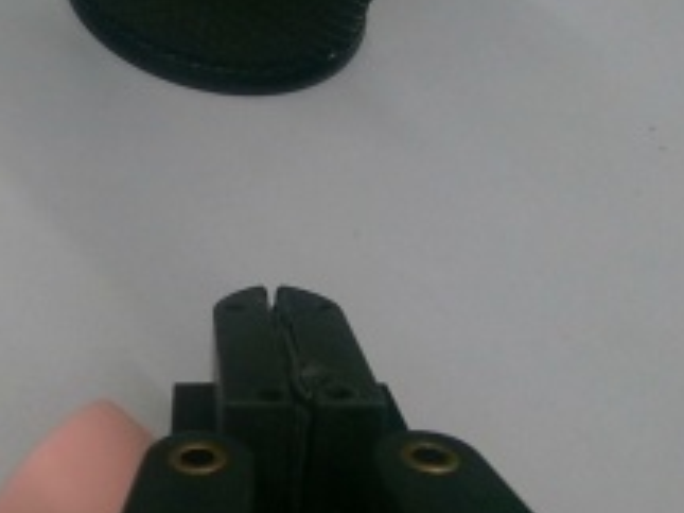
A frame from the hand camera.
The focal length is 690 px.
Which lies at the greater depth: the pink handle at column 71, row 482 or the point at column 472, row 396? the point at column 472, row 396
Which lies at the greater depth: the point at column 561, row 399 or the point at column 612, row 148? the point at column 612, row 148
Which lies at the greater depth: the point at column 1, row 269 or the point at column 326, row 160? the point at column 326, row 160
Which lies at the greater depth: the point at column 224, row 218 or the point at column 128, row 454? the point at column 224, row 218
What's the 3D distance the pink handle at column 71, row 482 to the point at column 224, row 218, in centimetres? 7.7 centimetres
